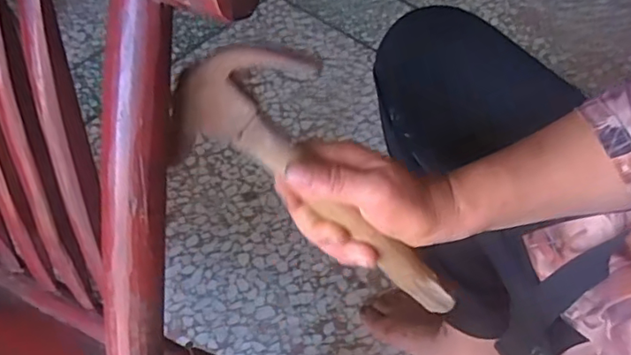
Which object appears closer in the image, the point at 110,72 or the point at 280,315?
the point at 110,72

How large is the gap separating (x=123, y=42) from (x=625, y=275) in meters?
0.264

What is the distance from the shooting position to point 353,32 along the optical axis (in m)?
1.142

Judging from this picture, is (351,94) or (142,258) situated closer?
(142,258)

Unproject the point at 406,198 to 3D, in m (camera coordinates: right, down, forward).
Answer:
(0.057, 0.013, 0.342)

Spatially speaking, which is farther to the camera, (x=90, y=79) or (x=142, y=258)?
(x=90, y=79)

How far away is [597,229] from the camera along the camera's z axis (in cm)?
41.6

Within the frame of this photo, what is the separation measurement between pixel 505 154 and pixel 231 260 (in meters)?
0.574

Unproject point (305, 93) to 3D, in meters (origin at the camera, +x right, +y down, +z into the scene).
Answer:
(-0.017, -0.158, 1.065)

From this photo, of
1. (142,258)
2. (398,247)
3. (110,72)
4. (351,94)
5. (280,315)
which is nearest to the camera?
(110,72)

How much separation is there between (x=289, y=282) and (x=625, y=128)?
1.850 ft

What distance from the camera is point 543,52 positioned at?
1053 millimetres

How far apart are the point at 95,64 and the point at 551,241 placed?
99.8 cm

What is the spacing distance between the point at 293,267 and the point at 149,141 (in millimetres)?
565

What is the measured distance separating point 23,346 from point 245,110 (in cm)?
36.0

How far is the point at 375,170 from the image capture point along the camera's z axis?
1.136ft

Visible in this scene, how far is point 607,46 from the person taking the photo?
3.447ft

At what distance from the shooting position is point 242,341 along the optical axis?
78.9 centimetres

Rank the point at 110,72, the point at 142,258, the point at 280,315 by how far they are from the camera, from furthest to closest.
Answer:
the point at 280,315, the point at 142,258, the point at 110,72

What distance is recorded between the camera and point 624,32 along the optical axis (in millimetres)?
1069

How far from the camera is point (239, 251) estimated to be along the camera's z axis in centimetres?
87.7

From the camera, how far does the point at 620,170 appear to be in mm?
359

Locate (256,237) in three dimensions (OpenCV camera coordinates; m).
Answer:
(-0.091, 0.095, 0.890)
